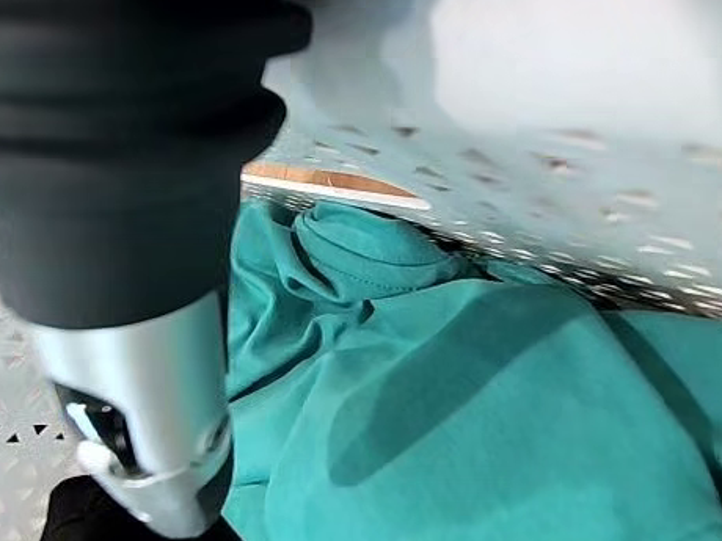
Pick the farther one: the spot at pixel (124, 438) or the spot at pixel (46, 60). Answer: the spot at pixel (124, 438)
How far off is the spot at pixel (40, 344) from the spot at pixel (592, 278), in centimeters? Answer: 11.5 cm
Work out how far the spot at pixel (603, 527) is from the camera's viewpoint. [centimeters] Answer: 10.2 cm
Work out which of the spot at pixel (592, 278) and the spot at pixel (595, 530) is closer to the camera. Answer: the spot at pixel (595, 530)
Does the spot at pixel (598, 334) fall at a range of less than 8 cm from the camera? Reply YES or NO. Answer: NO
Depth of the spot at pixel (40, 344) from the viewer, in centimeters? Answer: 6.9 cm
